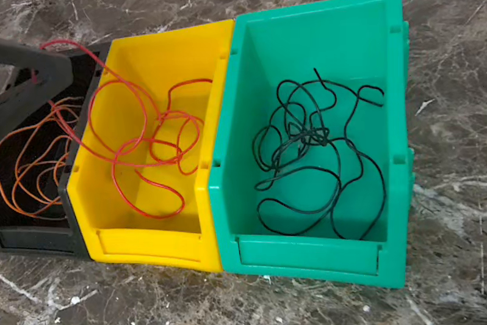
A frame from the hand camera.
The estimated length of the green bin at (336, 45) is 0.182 m.
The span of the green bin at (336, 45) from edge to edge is 0.119 m.
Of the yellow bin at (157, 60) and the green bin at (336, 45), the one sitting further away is the yellow bin.
